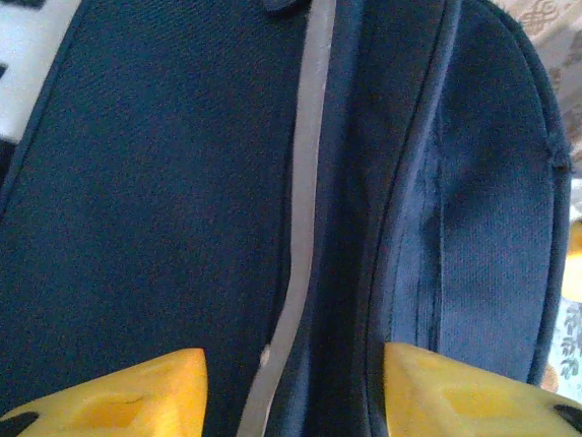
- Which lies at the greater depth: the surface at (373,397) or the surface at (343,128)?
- The surface at (343,128).
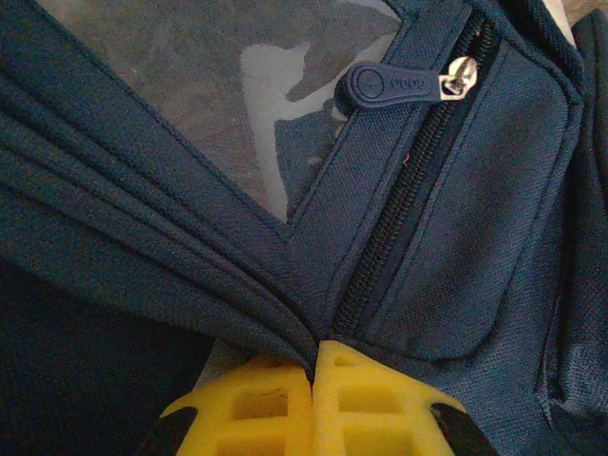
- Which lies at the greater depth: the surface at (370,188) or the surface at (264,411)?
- The surface at (370,188).
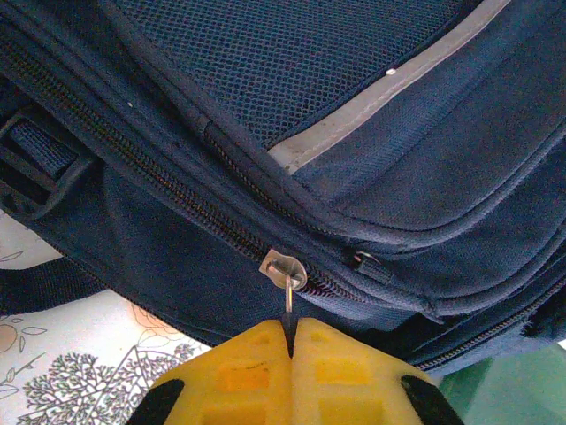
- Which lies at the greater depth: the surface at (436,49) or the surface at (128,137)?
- The surface at (436,49).
